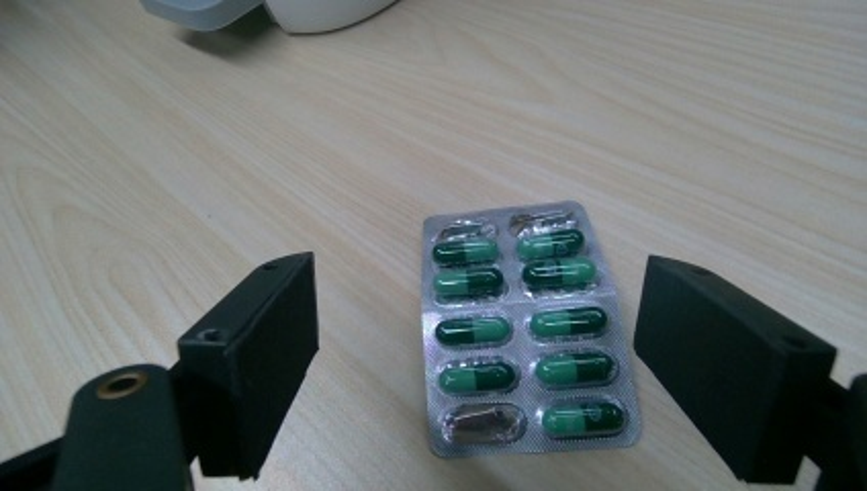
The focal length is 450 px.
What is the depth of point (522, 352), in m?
0.125
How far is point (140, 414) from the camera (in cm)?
5.5
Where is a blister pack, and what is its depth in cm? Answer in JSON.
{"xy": [528, 373], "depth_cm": 12.4}
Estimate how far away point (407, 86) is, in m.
0.207
